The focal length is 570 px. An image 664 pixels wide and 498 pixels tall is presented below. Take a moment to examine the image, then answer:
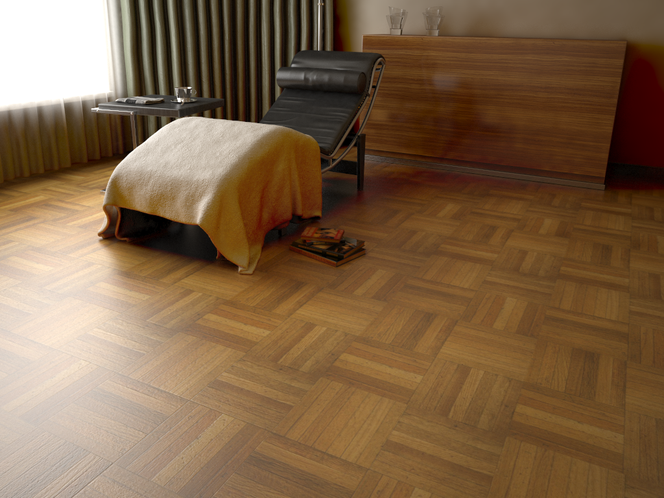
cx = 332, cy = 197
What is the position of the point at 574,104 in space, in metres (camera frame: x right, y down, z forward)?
(1.49, -0.57, 3.52)

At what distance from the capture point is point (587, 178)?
362 centimetres

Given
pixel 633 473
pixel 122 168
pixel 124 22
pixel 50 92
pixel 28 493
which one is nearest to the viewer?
pixel 28 493

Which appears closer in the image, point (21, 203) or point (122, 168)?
point (122, 168)

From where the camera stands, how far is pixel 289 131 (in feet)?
8.77

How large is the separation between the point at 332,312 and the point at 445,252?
76 centimetres

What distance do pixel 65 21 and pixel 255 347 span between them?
9.23ft

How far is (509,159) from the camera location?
378 cm

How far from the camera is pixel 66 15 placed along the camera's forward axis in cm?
360

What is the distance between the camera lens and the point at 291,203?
8.73ft

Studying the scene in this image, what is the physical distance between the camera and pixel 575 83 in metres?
3.49

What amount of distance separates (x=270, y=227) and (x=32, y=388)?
124 cm

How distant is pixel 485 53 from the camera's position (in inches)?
145

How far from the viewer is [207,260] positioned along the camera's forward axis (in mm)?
2425

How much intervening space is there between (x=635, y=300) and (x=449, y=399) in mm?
1013

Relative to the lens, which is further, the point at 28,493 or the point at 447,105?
the point at 447,105

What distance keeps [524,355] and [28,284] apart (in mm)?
1800

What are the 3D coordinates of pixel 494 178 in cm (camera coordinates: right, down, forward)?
(108, -12, 380)

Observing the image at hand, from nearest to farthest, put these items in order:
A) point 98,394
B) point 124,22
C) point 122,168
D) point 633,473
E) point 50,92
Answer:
point 633,473, point 98,394, point 122,168, point 50,92, point 124,22

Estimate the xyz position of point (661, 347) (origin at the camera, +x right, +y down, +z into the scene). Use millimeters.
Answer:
(1045, 478, 1819)

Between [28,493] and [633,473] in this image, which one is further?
[633,473]

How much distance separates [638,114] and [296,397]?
3248 mm

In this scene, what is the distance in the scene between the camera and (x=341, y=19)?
14.9 ft
